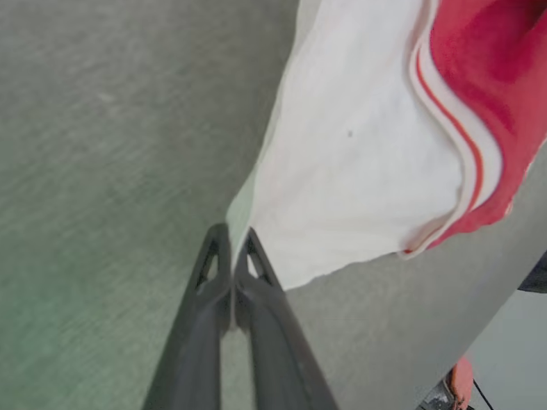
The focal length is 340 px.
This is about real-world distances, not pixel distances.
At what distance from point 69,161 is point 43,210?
0.018 metres

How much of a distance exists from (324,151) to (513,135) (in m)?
0.140

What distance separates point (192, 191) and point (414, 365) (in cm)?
20.3

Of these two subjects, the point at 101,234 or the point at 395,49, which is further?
the point at 395,49

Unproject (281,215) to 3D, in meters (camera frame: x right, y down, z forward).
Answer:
(0.003, 0.004, 0.149)

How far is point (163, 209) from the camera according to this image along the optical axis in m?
0.126

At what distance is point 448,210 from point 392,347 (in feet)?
0.300

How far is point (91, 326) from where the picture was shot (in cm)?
12.0

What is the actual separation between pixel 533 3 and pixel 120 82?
246 millimetres

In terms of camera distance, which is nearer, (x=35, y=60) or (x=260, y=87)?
(x=35, y=60)

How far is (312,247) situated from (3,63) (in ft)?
0.456

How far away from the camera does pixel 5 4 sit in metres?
0.092

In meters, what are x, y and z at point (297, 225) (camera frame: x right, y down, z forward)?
(0.010, 0.009, 0.155)

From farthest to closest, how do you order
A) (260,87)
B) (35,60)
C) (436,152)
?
(436,152)
(260,87)
(35,60)

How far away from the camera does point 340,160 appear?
0.522 feet

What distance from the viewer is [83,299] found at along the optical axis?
11.7 cm

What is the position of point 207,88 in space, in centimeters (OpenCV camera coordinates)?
(-2.5, -4.4, 12.7)

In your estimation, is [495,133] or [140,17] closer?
[140,17]

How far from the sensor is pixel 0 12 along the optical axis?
0.301ft

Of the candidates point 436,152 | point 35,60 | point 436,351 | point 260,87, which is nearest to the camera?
point 35,60

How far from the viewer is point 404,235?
0.642 ft

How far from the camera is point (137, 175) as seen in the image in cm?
11.9

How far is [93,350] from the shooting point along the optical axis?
122 mm
